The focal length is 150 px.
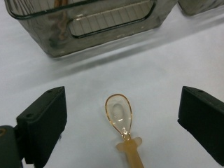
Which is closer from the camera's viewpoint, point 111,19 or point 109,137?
point 109,137

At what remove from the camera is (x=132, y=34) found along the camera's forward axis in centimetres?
18.5

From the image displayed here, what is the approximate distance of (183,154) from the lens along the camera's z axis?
0.536 ft

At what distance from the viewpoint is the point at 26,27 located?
0.372ft

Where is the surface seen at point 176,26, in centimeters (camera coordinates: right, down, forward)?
(8.5, -7.6, 19.8)

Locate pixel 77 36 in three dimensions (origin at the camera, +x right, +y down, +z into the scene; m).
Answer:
(-0.034, -0.046, 0.148)

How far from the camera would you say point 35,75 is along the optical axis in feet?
0.558

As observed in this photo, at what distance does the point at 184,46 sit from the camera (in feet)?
0.632

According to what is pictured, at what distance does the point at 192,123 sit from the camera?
88mm

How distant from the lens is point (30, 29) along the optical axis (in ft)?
0.376

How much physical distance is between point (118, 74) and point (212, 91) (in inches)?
4.51

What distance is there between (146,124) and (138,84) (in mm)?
45

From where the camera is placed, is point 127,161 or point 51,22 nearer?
point 51,22

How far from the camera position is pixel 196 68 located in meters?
0.187

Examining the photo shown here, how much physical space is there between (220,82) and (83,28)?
18.1 centimetres

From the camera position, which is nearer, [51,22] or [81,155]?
[51,22]

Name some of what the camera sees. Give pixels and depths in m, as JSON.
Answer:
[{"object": "spoon", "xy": [121, 117], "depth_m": 0.167}]

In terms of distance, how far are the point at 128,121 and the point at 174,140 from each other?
55 mm
